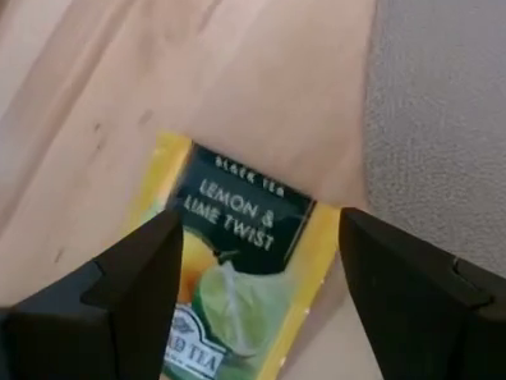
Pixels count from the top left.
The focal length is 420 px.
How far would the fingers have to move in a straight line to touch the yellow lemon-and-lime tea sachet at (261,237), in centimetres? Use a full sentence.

The yellow lemon-and-lime tea sachet at (261,237) sits 0.9 centimeters from the gripper's fingertips.

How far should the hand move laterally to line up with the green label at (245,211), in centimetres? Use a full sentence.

Relative to the jaws, the side-to-side position of the green label at (245,211) is 0.4 centimeters to the left.

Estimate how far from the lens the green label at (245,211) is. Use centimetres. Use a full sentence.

Measured from the camera, the green label at (245,211) is 11.9 centimeters away.

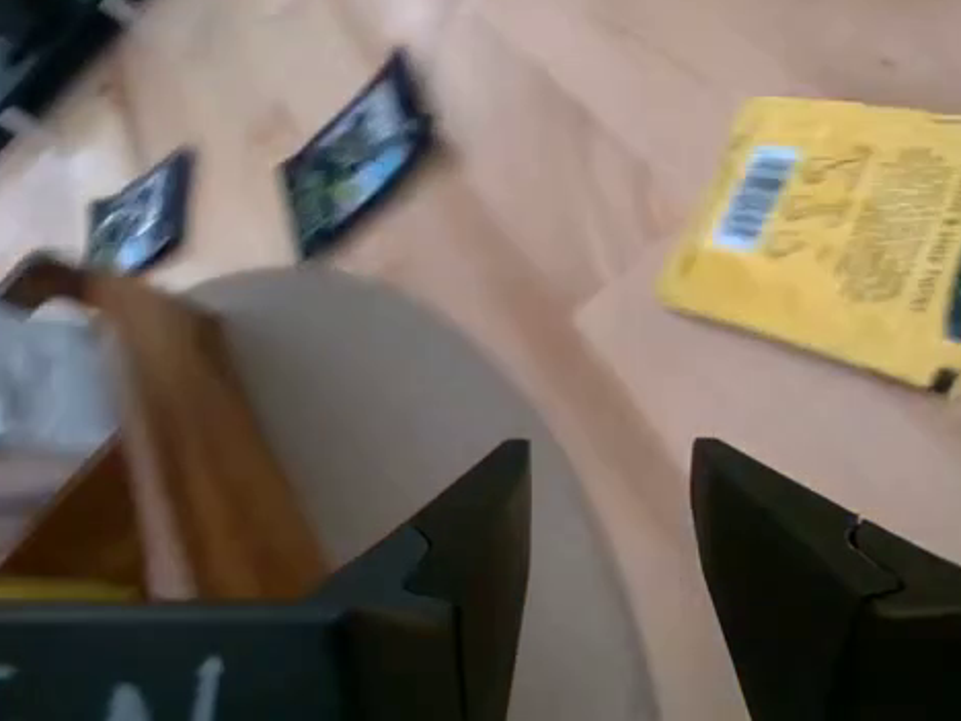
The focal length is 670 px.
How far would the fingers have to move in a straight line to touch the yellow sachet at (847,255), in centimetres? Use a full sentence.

The yellow sachet at (847,255) sits 8.4 centimeters from the gripper's fingertips.

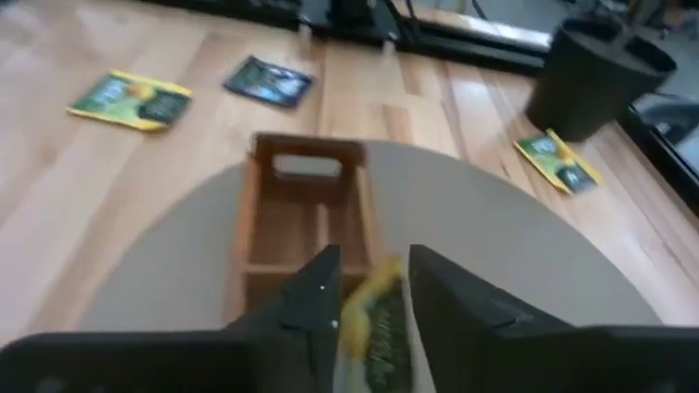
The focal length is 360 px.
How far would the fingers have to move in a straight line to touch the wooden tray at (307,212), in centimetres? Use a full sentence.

The wooden tray at (307,212) sits 14.9 centimeters from the gripper's fingertips.

